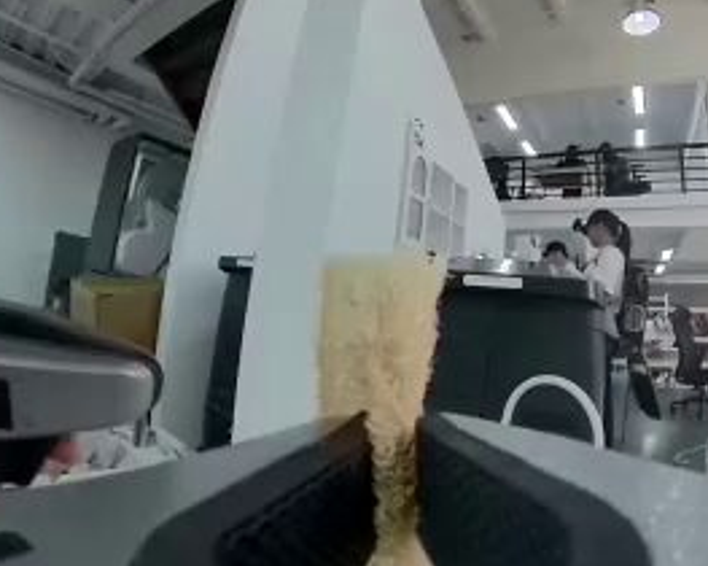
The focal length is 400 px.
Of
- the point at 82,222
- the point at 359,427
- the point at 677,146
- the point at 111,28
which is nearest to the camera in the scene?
the point at 359,427

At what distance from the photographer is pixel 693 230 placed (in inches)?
193.15

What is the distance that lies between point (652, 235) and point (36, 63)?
813.7 centimetres

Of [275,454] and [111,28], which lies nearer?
[275,454]

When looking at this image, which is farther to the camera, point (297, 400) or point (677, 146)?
point (677, 146)

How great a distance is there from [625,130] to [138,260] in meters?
6.92

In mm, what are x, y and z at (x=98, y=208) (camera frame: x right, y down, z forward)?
(-1675, -428, 2426)

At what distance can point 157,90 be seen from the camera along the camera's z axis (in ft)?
10.17

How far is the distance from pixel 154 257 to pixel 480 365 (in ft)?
6.92

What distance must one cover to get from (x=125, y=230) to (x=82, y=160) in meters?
2.08

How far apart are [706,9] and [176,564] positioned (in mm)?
7751

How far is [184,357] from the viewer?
1.58m

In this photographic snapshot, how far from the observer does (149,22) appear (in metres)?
2.10

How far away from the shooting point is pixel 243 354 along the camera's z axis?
909 millimetres

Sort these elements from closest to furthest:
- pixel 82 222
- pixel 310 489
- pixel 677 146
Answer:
1. pixel 310 489
2. pixel 82 222
3. pixel 677 146

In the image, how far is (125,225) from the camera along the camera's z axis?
86.80 inches

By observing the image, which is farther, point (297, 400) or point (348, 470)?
point (297, 400)

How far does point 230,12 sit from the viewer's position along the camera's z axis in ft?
6.49

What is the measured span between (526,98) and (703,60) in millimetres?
2905

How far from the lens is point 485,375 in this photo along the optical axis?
91.1cm

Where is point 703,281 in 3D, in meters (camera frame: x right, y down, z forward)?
(5.189, 0.178, 4.823)

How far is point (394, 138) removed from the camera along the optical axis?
3.119 feet

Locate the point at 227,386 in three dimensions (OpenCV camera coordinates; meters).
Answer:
(-0.469, 0.389, 1.502)
